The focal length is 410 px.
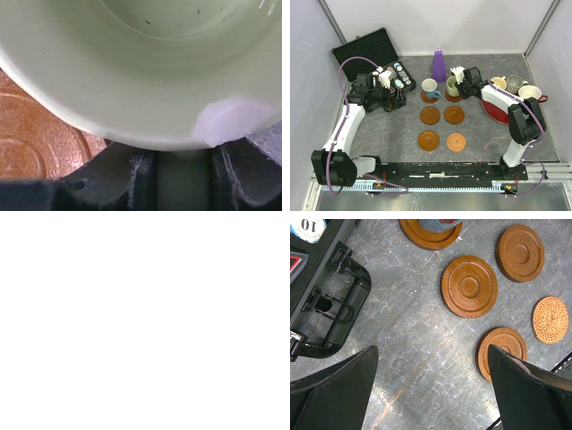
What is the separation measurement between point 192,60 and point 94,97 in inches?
1.61

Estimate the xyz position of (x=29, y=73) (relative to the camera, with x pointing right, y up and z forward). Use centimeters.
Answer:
(-2.4, 0.7, 9.1)

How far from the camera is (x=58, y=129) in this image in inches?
8.33

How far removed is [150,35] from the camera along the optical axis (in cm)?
14.6

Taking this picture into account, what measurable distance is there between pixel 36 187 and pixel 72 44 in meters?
0.073

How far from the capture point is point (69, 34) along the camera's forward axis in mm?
108

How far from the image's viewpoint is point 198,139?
95mm

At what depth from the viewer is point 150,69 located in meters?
0.120

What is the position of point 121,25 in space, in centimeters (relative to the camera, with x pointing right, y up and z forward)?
(-0.7, 2.8, 14.2)

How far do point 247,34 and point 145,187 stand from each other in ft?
0.210

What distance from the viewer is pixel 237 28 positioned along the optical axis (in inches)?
5.22

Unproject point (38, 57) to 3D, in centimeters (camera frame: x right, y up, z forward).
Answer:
(-2.3, 1.1, 9.4)

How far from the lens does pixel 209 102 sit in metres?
0.100

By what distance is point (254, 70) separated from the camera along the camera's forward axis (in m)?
0.105

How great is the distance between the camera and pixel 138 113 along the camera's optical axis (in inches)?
3.91
